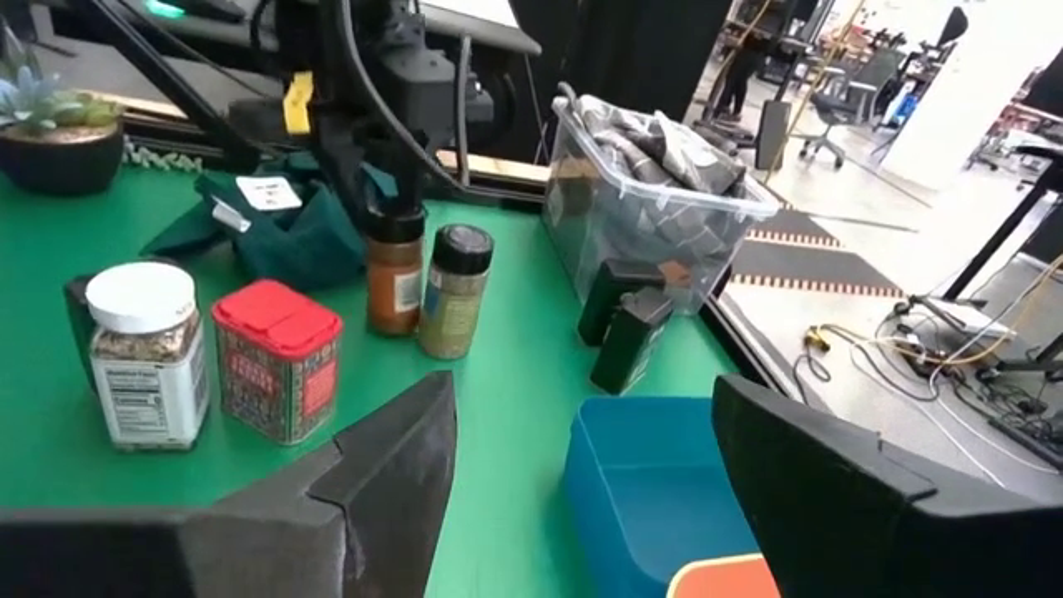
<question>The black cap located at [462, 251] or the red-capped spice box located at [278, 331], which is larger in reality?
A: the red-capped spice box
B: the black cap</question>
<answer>A</answer>
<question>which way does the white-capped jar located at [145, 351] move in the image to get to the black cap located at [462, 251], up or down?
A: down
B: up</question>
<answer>B</answer>
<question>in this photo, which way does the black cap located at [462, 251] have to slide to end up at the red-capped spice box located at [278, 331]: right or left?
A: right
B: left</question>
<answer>B</answer>
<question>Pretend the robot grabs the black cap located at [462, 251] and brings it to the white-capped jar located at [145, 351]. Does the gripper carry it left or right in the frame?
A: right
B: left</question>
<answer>B</answer>
